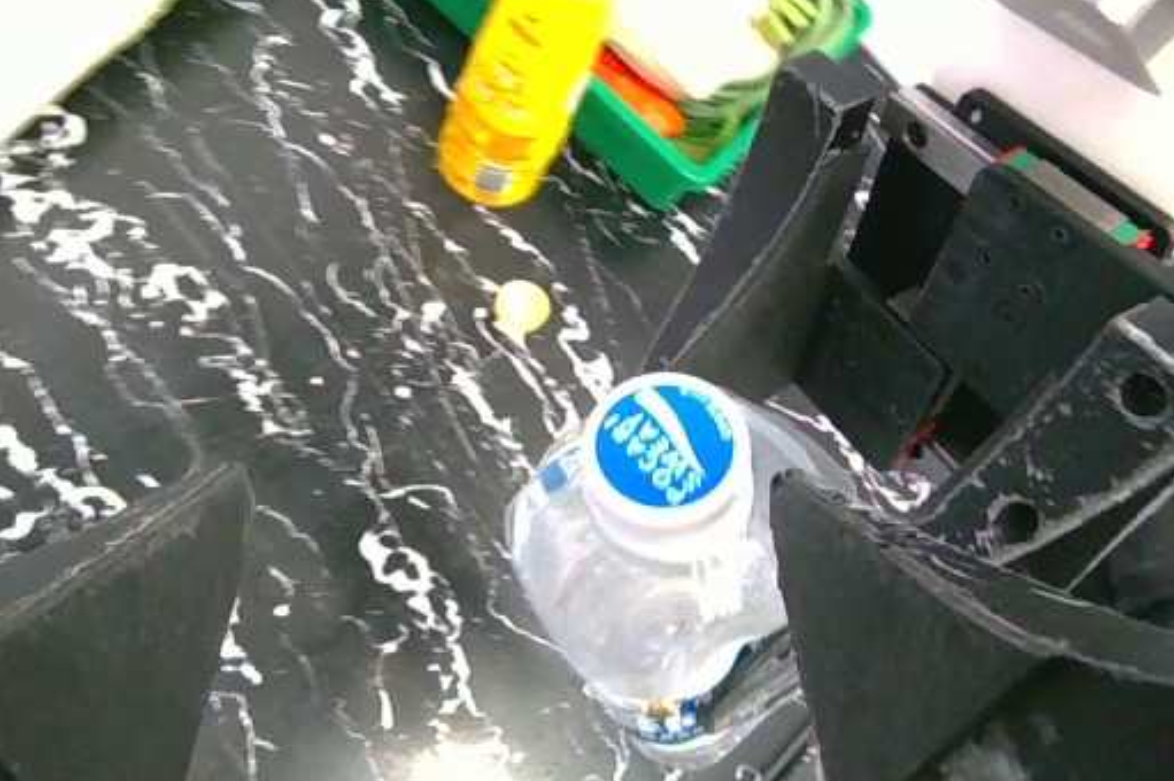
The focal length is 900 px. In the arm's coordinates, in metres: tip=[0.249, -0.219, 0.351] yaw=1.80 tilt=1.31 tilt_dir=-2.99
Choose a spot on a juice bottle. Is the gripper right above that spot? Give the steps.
Juice bottle: pixel (524, 76)
Spot straight below the gripper: (326, 676)
Error right in the picture ≈ 0.065 m
Error up in the picture ≈ 0.291 m
Picture right, in the arm's axes = (cos(yaw), sin(yaw)) = (cos(1.80), sin(1.80)) = (-0.227, 0.974)
Picture up, in the arm's axes = (-sin(yaw), cos(yaw)) = (-0.974, -0.227)
Move = error right × picture right + error up × picture up = 0.065 × (-0.227, 0.974) + 0.291 × (-0.974, -0.227) = (-0.298, -0.003) m
New position = tip + move = (0.249, -0.219) + (-0.298, -0.003) = (-0.049, -0.222) m
Length of the move = √((-0.298)² + (-0.003)²) = 0.298 m
Lined up (within 0.02 m)? 0.298 ≥ 0.02, so no
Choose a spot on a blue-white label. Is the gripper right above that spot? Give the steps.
Blue-white label: pixel (662, 444)
Spot straight below the gripper: (326, 676)
Error right in the picture ≈ 0.028 m
Error up in the picture ≈ 0.008 m
Picture right, in the arm's axes = (cos(yaw), sin(yaw)) = (cos(1.80), sin(1.80)) = (-0.227, 0.974)
Picture up, in the arm's axes = (-sin(yaw), cos(yaw)) = (-0.974, -0.227)
Move = error right × picture right + error up × picture up = 0.028 × (-0.227, 0.974) + 0.008 × (-0.974, -0.227) = (-0.014, 0.025) m
New position = tip + move = (0.249, -0.219) + (-0.014, 0.025) = (0.235, -0.194) m
Length of the move = √((-0.014)² + 0.025²) = 0.029 m
Lined up (within 0.02 m)? 0.029 ≥ 0.02, so no
